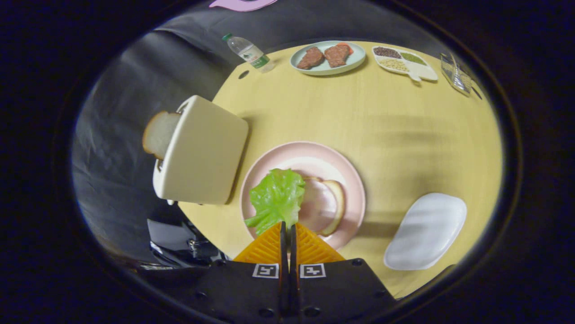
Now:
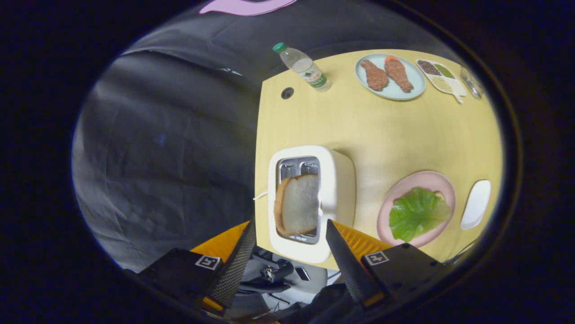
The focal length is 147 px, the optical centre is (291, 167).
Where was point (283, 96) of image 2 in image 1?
[240, 77]
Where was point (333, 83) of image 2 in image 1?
[275, 66]
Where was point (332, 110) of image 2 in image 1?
[261, 86]
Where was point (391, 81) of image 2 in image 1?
[325, 61]
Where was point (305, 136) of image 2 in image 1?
[233, 107]
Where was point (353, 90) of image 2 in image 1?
[287, 70]
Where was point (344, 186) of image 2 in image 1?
[201, 131]
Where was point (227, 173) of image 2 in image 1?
hidden
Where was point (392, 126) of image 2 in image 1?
[300, 98]
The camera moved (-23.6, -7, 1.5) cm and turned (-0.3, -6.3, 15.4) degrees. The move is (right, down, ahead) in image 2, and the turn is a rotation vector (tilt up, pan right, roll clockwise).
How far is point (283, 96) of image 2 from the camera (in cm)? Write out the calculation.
In image 1: (240, 77)
Lens distortion: too large to triangulate
Depth by eye: about 48.3 cm
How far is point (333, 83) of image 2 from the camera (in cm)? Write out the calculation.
In image 1: (275, 66)
Lens distortion: too large to triangulate
Depth by eye: about 37.3 cm
